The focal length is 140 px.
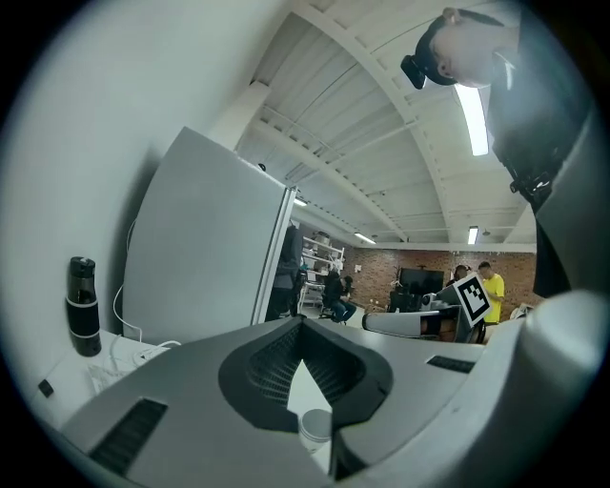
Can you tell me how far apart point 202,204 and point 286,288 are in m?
1.035

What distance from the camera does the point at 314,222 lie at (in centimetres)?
414.8

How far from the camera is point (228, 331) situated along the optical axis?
0.501 meters

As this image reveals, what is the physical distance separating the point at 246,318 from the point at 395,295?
337.9 centimetres

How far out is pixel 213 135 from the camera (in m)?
0.893

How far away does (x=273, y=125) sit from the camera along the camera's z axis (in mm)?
1718

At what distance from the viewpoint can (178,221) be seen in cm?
37.8

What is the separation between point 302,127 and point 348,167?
1.015m

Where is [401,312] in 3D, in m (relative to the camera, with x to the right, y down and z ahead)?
(2.179, 1.531, 2.772)

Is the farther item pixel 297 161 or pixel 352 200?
pixel 352 200

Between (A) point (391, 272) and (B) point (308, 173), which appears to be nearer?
(B) point (308, 173)

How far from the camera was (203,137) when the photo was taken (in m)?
0.389

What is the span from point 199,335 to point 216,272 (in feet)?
0.864

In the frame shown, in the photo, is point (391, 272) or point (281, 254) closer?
point (281, 254)

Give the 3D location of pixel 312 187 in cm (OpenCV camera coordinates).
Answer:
(14.9, -129.0, 312.3)

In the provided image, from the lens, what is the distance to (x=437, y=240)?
3.689 metres

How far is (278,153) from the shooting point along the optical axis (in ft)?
7.545
